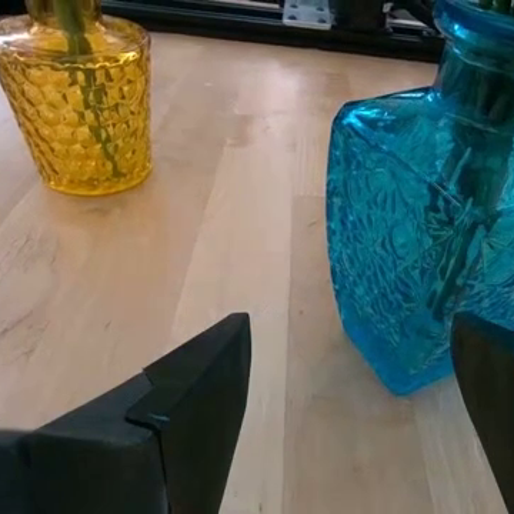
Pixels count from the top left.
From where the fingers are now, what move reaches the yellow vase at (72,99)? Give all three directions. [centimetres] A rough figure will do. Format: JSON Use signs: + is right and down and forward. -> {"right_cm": -12, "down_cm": -5, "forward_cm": 14}
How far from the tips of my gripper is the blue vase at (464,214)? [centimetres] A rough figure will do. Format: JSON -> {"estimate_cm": 4}
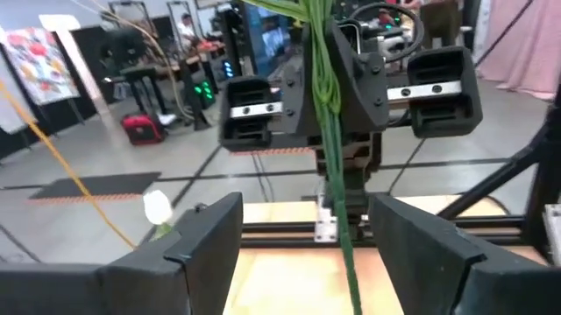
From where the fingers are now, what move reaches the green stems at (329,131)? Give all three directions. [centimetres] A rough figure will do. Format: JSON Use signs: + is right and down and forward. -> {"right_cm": 2, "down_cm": -1, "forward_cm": 7}
